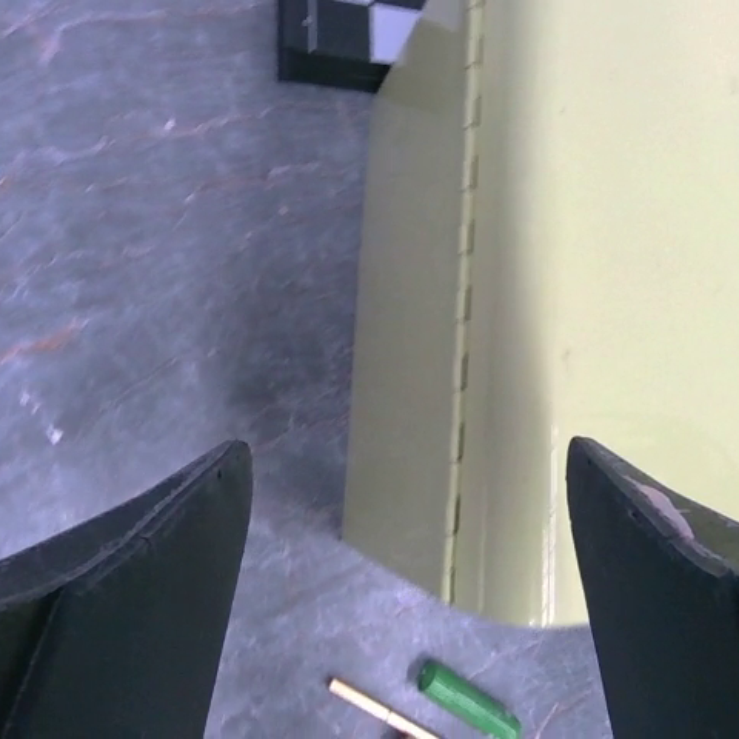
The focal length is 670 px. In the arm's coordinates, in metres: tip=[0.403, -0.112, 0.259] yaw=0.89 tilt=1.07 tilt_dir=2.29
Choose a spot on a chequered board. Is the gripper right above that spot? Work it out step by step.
Chequered board: pixel (344, 37)
Where the gripper would land: (279, 469)
Error right in the picture ≈ 0.025 m
Error up in the picture ≈ 0.249 m
Picture right, in the arm's axes = (cos(yaw), sin(yaw)) = (cos(0.89), sin(0.89)) = (0.629, 0.777)
Picture up, in the arm's axes = (-sin(yaw), cos(yaw)) = (-0.777, 0.629)
Move = error right × picture right + error up × picture up = 0.025 × (0.629, 0.777) + 0.249 × (-0.777, 0.629) = (-0.178, 0.176) m
Goal = tip + move = (0.403, -0.112) + (-0.178, 0.176) = (0.225, 0.064) m
Length of the move = √((-0.178)² + 0.176²) = 0.250 m
Lined up (within 0.02 m)? 0.250 ≥ 0.02, so no
